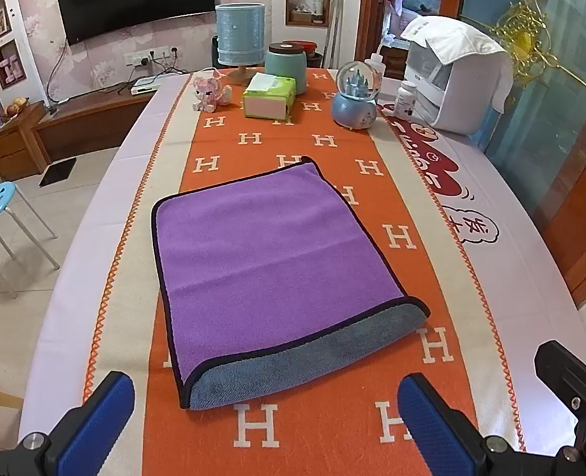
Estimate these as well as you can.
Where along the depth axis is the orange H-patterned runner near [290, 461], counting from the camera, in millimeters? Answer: Estimated at 245 millimeters.
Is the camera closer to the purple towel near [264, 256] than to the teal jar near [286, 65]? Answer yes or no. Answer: Yes.
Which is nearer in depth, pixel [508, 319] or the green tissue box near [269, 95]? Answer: That's pixel [508, 319].
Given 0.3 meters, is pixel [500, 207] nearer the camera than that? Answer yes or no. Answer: No.
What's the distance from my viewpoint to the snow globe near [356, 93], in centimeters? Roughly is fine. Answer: Close to 62 centimeters.
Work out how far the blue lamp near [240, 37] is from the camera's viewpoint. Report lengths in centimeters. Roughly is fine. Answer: 72 centimeters.
